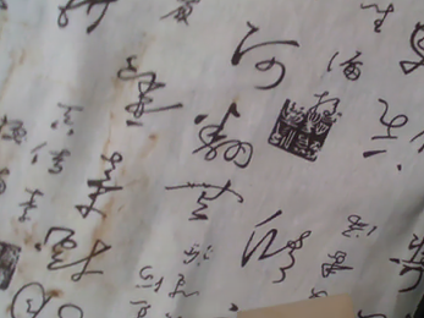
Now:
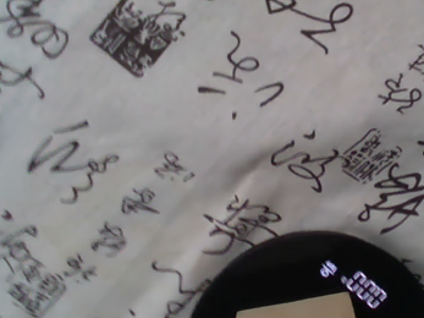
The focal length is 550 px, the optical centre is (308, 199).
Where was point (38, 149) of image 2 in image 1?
[246, 245]
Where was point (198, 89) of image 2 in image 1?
[363, 155]
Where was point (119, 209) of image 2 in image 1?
[319, 275]
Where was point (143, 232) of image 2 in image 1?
[344, 289]
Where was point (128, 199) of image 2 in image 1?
[326, 264]
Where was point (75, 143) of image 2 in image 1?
[273, 230]
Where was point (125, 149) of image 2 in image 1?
[315, 223]
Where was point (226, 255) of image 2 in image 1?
[418, 288]
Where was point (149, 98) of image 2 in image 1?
[326, 175]
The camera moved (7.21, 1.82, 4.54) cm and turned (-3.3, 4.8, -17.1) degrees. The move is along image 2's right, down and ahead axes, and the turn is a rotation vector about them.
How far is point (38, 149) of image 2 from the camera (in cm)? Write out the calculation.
Same point in image 1: (246, 245)
Lens distortion: small
Without the rotation = (246, 245) rotated by (3.3, -4.8, 17.1) degrees = (193, 187)
Parallax in x = 193 − 38 = 155 px
Pixels from centre = 193 − 308 = -115 px
Depth = (focal length × move right − pixels from centre × move ahead) ÷ parallax = (550 × 7.21 − (-115) × 4.54) ÷ 155 = (3965.5 − (-522.1)) ÷ 155 = 4487.6 ÷ 155 = 29.0 cm
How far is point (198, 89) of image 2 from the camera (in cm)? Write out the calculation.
Same point in image 1: (363, 155)
Lens distortion: small
Without the rotation = (363, 155) rotated by (3.3, -4.8, 17.1) degrees = (333, 135)
Parallax in x = 333 − 198 = 135 px
Pixels from centre = 333 − 308 = 25 px
Depth = (focal length × move right − pixels from centre × move ahead) ÷ parallax = (550 × 7.21 − 25 × 4.54) ÷ 135 = (3965.5 − 113.5) ÷ 135 = 3852 ÷ 135 = 28.5 cm
